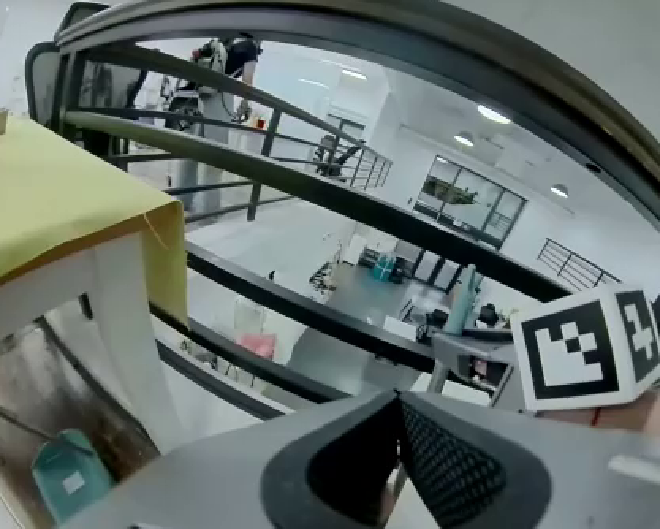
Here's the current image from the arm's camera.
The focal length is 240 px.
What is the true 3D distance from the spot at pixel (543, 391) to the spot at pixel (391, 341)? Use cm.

24.0 cm

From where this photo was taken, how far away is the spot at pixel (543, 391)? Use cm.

9.1 cm

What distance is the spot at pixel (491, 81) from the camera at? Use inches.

6.6 in

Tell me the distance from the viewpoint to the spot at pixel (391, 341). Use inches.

12.8 in

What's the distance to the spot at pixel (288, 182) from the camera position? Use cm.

28.5 cm

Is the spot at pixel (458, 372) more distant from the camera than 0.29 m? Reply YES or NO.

NO

